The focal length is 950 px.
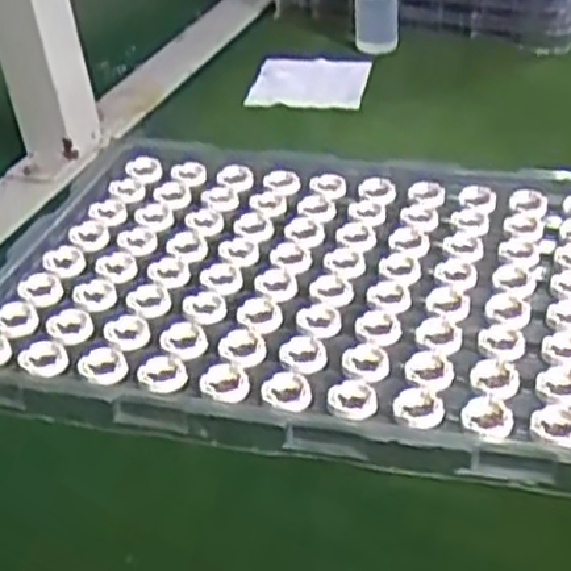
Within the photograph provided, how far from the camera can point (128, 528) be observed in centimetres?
40.0

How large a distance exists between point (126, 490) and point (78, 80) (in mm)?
353

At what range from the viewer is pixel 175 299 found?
20.59 inches

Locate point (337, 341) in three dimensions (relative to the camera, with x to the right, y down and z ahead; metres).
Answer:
(0.026, 0.028, 0.484)

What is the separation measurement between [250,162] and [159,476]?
276 millimetres

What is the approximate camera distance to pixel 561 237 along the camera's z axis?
1.779ft

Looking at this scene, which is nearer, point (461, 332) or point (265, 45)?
point (461, 332)

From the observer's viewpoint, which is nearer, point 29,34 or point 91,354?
point 91,354

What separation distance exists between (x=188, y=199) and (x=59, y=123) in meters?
0.13

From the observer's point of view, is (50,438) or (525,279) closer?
(50,438)

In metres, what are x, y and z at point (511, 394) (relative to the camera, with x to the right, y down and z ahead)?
(0.105, 0.050, 0.435)

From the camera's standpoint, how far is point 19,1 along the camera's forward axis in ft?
2.08

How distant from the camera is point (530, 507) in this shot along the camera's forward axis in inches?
15.49

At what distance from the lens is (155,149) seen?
66.1 cm

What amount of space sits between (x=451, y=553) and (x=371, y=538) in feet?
0.11

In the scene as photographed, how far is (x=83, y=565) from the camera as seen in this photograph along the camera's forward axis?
0.39 meters

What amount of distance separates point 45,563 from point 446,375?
0.646 feet

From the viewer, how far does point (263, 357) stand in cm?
47.6

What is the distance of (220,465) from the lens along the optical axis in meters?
0.43

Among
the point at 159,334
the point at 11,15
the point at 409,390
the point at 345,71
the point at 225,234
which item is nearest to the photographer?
the point at 409,390

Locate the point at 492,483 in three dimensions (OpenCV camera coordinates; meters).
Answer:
(0.089, 0.085, 0.401)

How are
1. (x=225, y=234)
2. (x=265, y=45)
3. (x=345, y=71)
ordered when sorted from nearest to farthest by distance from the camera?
(x=225, y=234), (x=345, y=71), (x=265, y=45)

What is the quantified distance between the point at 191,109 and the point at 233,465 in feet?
1.35
